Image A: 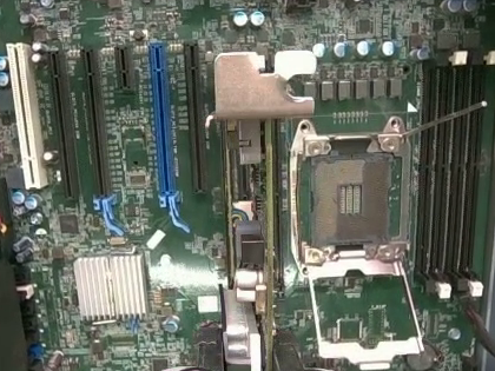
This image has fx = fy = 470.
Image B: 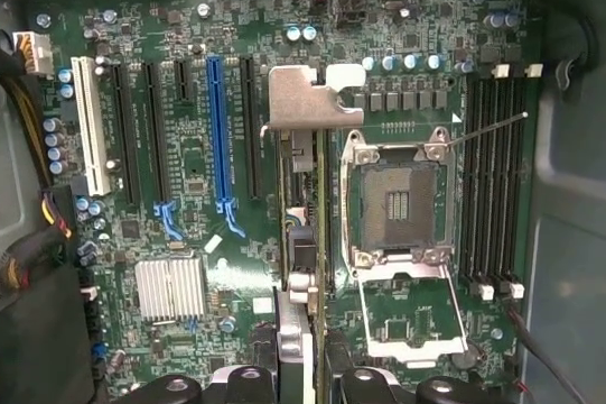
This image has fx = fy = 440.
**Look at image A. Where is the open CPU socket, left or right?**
right

